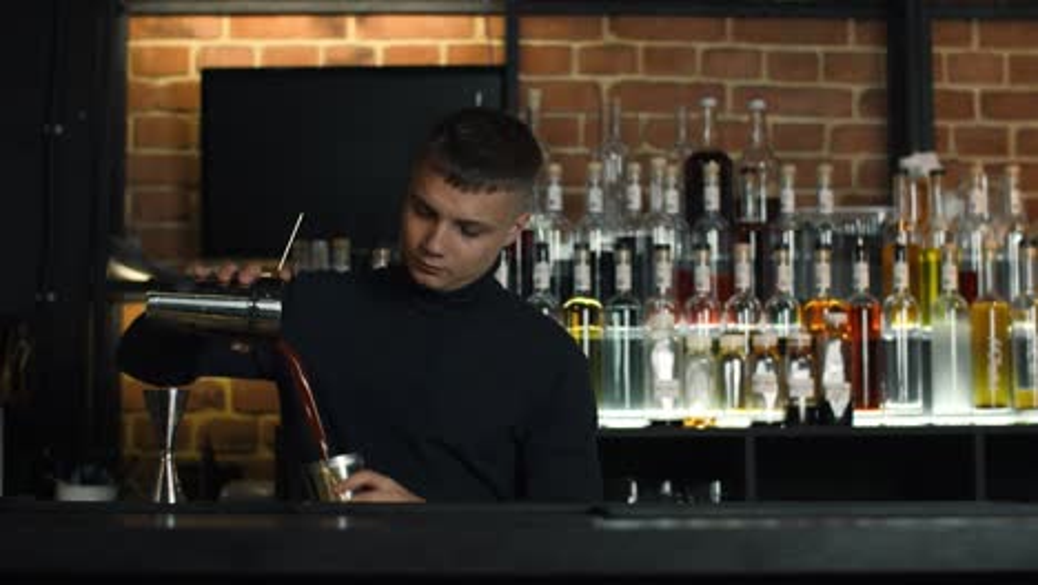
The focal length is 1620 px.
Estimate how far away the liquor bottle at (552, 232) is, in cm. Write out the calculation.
Edge pixels: (556, 162), (556, 303)
True size ≈ 24.7 cm
Size in pixels = 303 - 162 = 141 px
Depth = focal length · true size / size in pixels = 1620 · 24.7 / 141 = 283.8 cm
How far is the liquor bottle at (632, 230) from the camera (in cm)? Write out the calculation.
Edge pixels: (631, 161), (635, 296)
True size ≈ 23.6 cm
Size in pixels = √((635 - 631)² + (296 - 161)²) = 135 px
Depth = focal length · true size / size in pixels = 1620 · 23.6 / 135 = 283.2 cm
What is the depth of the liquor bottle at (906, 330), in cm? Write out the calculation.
Edge pixels: (905, 246), (904, 415)
True size ≈ 29.3 cm
Size in pixels = √((905 - 904)² + (415 - 246)²) = 169 px
Depth = focal length · true size / size in pixels = 1620 · 29.3 / 169 = 280.9 cm
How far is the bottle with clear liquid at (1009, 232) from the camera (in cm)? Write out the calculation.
Edge pixels: (1017, 164), (1003, 294)
True size ≈ 23.3 cm
Size in pixels = √((1017 - 1003)² + (294 - 164)²) = 131 px
Depth = focal length · true size / size in pixels = 1620 · 23.3 / 131 = 288.1 cm
